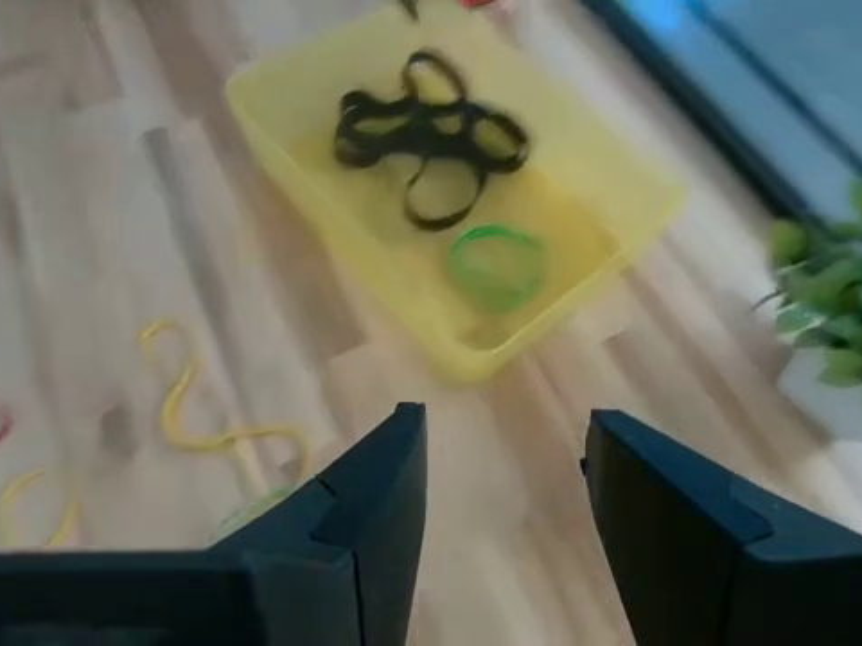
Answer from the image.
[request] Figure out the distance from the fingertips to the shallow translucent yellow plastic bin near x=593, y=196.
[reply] Roughly 34.4 centimetres.
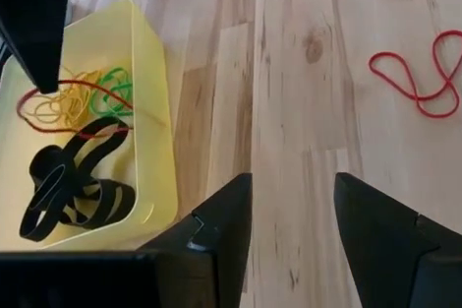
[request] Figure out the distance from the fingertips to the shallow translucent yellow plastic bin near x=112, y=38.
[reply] Roughly 37.3 centimetres.
